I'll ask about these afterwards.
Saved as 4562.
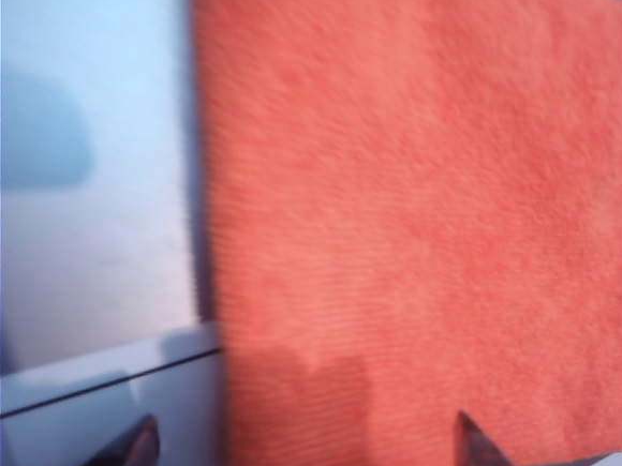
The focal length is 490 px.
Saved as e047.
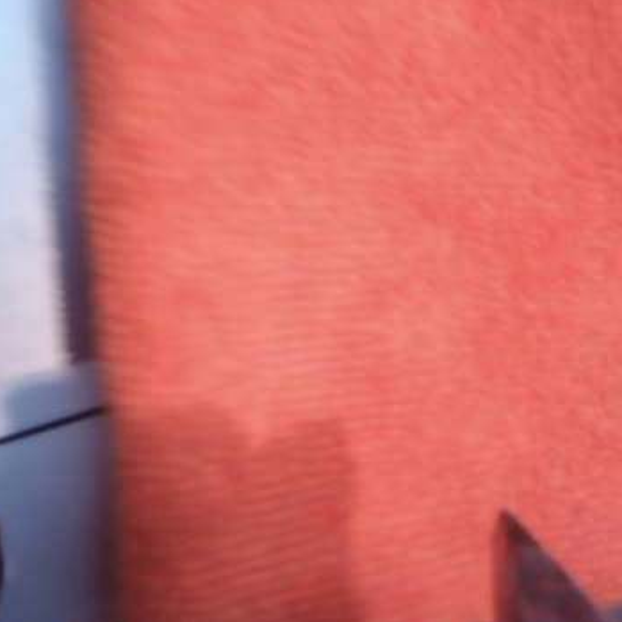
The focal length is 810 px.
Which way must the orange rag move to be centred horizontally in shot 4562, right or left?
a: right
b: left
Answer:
b: left
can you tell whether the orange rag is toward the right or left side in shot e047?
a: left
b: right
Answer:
b: right
